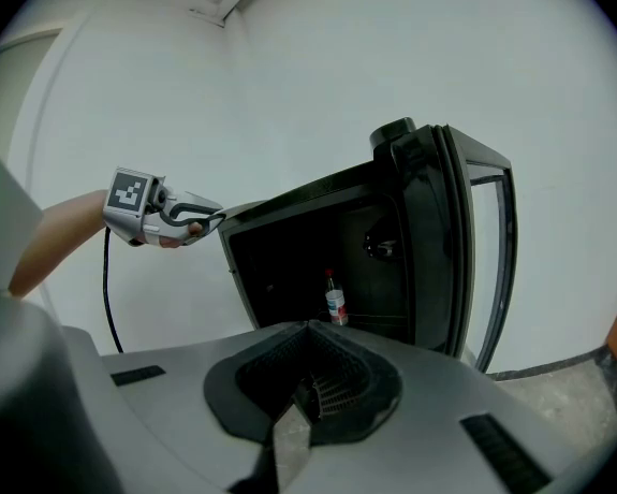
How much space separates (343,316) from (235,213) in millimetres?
484

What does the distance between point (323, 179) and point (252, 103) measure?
855mm

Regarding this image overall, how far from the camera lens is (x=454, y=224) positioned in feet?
0.26

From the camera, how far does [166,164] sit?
441mm

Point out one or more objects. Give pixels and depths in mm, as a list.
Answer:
- small bottle (335,299): 536 mm

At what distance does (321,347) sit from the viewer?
0.09 metres

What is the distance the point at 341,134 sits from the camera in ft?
1.65

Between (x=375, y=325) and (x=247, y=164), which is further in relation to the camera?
(x=247, y=164)

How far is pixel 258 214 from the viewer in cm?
24.8

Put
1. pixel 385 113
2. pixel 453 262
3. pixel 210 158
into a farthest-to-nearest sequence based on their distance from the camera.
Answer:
pixel 210 158 → pixel 385 113 → pixel 453 262

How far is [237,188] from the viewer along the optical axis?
0.68 m

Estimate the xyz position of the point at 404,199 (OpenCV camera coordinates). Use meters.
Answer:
(0.070, -0.035, 0.106)

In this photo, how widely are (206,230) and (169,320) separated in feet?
1.47

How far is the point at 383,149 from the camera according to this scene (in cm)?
11.1

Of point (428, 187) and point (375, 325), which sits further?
point (375, 325)

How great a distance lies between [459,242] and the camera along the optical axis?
79 millimetres

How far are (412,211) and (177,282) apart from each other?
2.145ft

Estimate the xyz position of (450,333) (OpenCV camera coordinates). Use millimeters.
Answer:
(111, 69, 95)
